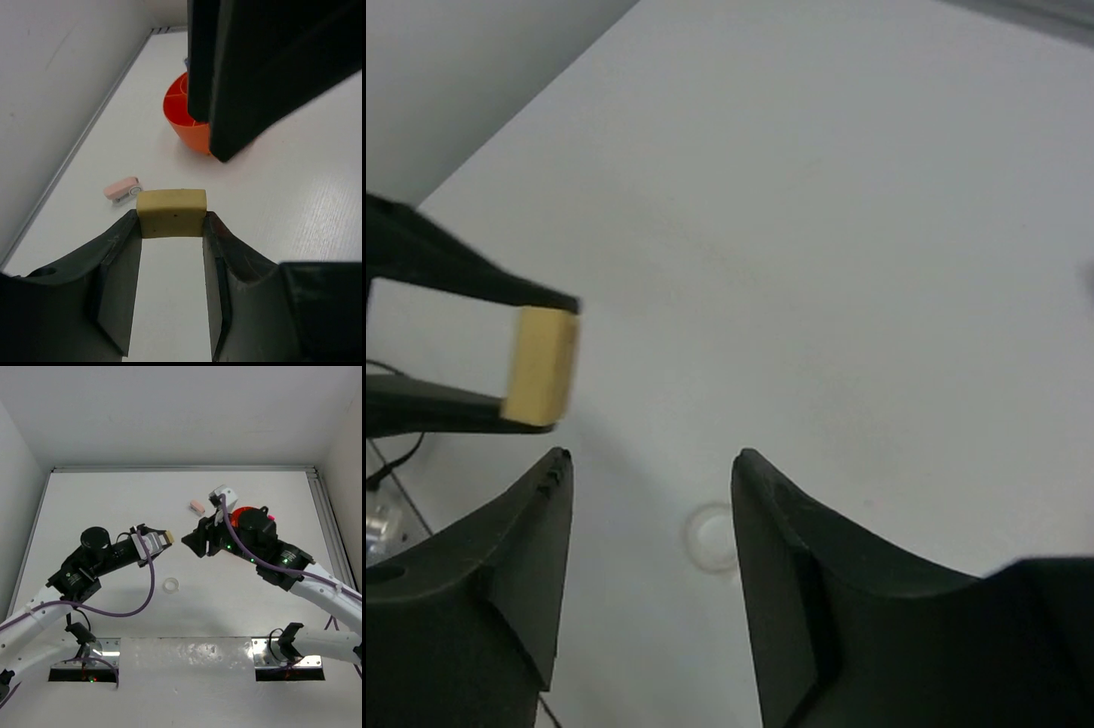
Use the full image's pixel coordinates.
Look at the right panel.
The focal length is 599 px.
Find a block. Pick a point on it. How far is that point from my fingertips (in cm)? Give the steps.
Where the fingertips would meet: pixel (651, 461), depth ~ 14.9 cm
Block: pixel (540, 367), depth ~ 16.7 cm
Ahead = object depth - fingertip depth = 16.7 - 14.9 = 1.8 cm
Right of the fingertips ~ -3.2 cm
Down from the fingertips ~ -2.3 cm
Straight-line distance = sqrt(ahead**2 + right**2 + down**2) = sqrt(1.8**2 + (-3.2)**2 + (-2.3)**2) = 4.3 cm
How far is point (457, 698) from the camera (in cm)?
6.2
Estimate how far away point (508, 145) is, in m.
0.679
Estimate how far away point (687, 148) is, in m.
0.596
